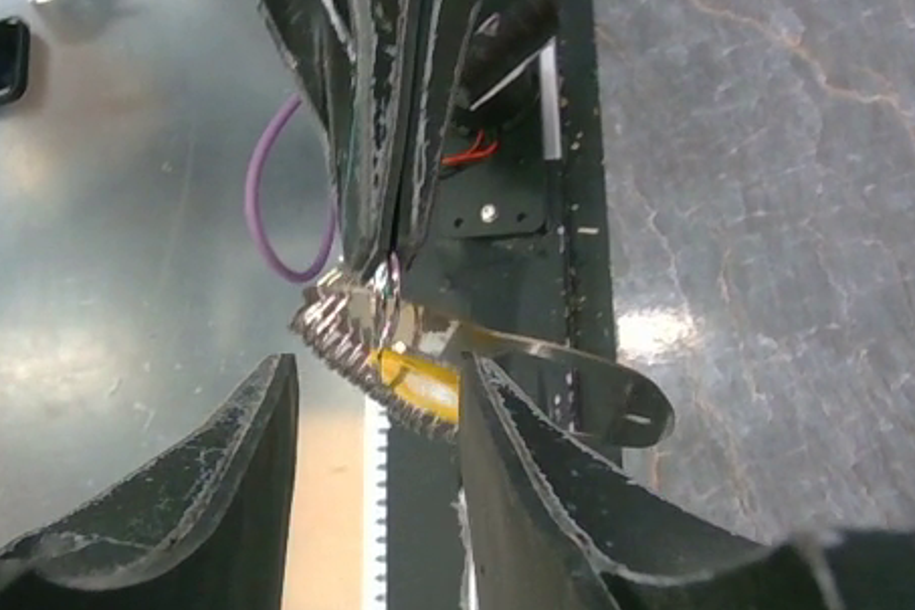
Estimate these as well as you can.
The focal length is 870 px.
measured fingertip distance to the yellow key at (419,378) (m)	0.030
